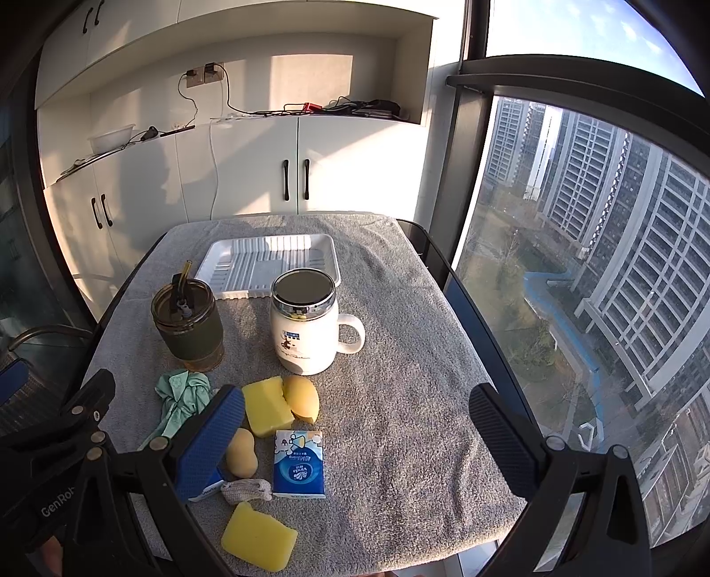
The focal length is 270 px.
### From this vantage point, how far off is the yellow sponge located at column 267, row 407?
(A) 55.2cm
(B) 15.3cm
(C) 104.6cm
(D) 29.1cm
(D)

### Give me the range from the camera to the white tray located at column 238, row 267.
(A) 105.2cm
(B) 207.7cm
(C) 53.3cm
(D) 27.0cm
(C)

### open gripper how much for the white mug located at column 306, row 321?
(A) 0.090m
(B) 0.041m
(A)

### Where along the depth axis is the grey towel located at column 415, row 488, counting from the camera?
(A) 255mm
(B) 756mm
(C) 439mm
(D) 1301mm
(A)

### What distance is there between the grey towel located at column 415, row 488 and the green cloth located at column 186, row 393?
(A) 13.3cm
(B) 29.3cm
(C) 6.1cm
(B)

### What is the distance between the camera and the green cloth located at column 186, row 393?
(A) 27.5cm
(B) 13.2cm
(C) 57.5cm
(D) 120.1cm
(A)

